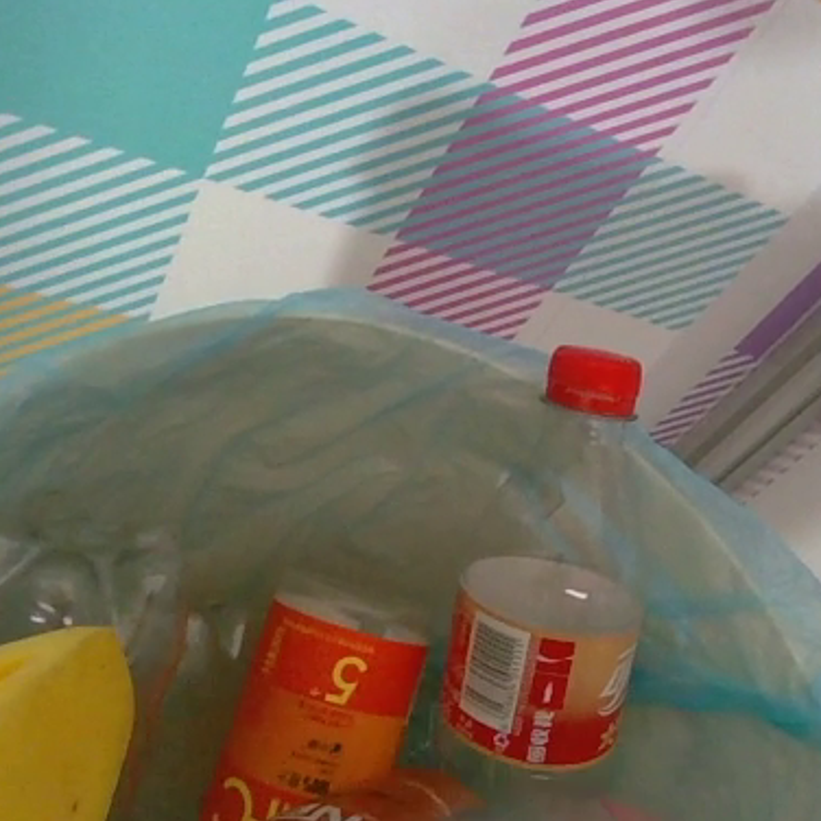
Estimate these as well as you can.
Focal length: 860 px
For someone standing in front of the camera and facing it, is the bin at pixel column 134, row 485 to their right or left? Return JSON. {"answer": "right"}
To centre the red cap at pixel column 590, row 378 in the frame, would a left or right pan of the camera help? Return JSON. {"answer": "right"}
